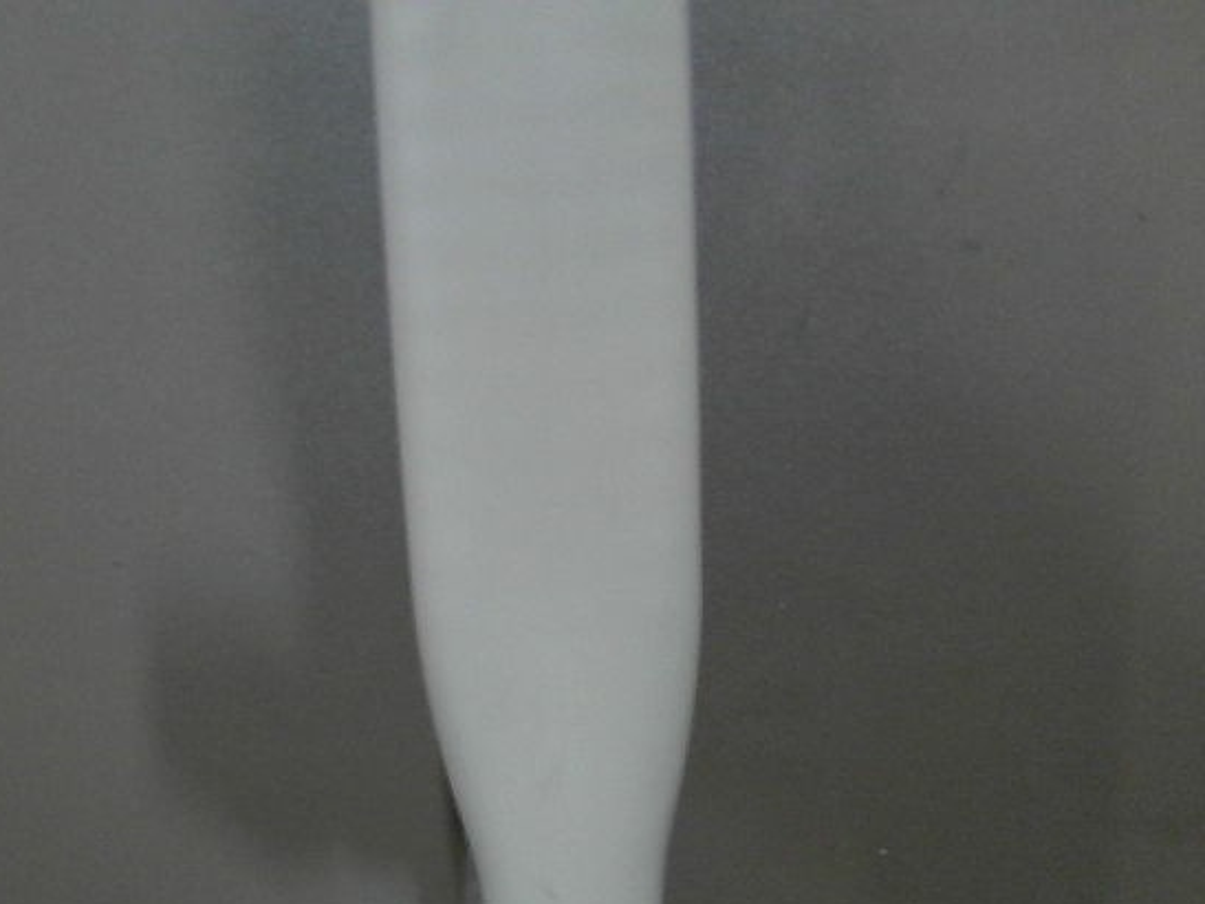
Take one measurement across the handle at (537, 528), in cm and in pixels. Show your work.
Real size ≈ 3.8 cm
Opposite edges: (407, 533), (700, 522)
Apparent size = √((700 − 407)² + (533 − 522)²) = 293 px
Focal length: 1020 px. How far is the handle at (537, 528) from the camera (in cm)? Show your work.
Distance from the camera = focal length × real size ÷ apparent size = 1020 × 3.8 ÷ 293 = 13.2 cm
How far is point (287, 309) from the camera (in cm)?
19.1
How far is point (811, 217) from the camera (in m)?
0.19
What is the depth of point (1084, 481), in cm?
18.7
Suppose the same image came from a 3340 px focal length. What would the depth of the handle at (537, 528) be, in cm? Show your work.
Distance from the camera = focal length × real size ÷ apparent size = 3340 × 3.8 ÷ 293 = 43.3 cm
